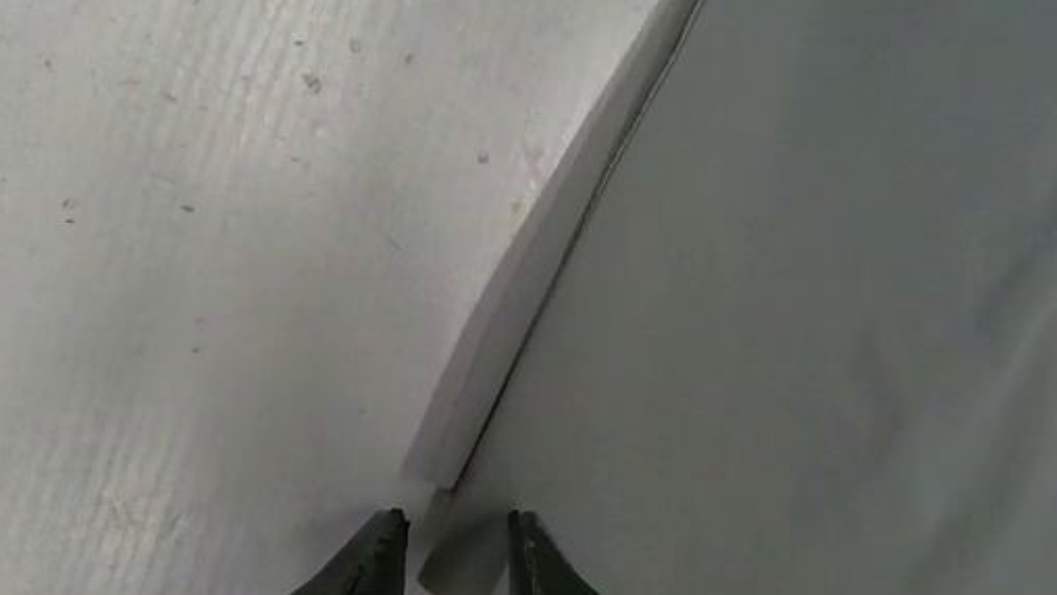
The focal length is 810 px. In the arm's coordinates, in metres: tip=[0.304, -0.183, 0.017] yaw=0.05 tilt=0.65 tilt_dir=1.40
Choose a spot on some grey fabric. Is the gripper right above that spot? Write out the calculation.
Grey fabric: pixel (827, 412)
Spot straight below the gripper: (454, 506)
Error right in the picture ≈ 0.077 m
Error up in the picture ≈ 0.015 m
Picture right, in the arm's axes = (cos(yaw), sin(yaw)) = (cos(0.05), sin(0.05)) = (0.999, 0.050)
Picture up, in the arm's axes = (-sin(yaw), cos(yaw)) = (-0.050, 0.999)
Move = error right × picture right + error up × picture up = 0.077 × (0.999, 0.050) + 0.015 × (-0.050, 0.999) = (0.076, 0.019) m
Goal = tip + move = (0.304, -0.183) + (0.076, 0.019) = (0.380, -0.164) m
Length of the move = √(0.076² + 0.019²) = 0.078 m
Lined up (within 0.02 m)? 0.078 ≥ 0.02, so no
